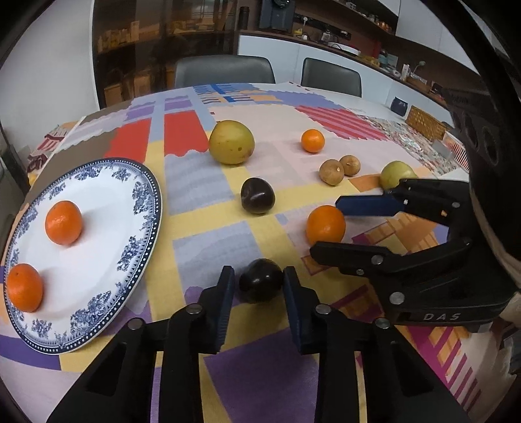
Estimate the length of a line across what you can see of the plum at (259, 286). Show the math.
Real span ≈ 2.7 cm
Edges: (258, 303), (262, 258)
Span in the image = sqrt((262 - 258)^2 + (303 - 258)^2) = 45 px
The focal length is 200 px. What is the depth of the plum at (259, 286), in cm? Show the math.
Distance from the camera = focal length * real span / span in the image = 200 * 2.7 / 45 = 12.0 cm
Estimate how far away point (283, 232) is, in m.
0.158
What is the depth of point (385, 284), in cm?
8.1
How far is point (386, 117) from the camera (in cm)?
55.6
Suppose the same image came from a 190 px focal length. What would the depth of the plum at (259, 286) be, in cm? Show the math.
Distance from the camera = focal length * real span / span in the image = 190 * 2.7 / 45 = 11.4 cm
